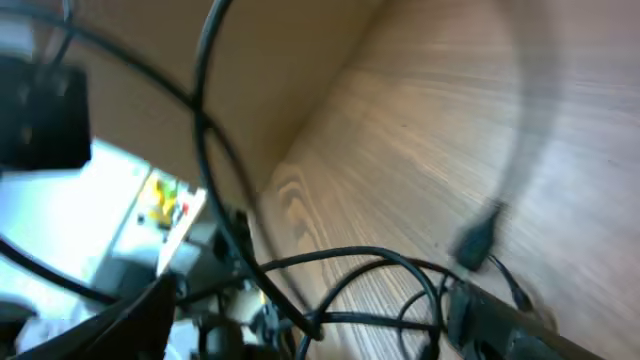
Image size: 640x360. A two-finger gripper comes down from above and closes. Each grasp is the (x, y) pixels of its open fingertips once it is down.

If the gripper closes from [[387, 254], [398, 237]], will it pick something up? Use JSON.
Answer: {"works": false, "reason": "slips"}

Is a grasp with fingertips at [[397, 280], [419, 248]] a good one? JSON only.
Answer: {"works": true}

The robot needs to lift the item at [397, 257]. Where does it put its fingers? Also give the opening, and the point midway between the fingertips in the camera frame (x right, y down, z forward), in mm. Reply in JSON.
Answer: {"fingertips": [[405, 277], [418, 255]], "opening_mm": 33, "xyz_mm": [121, 110, 409]}

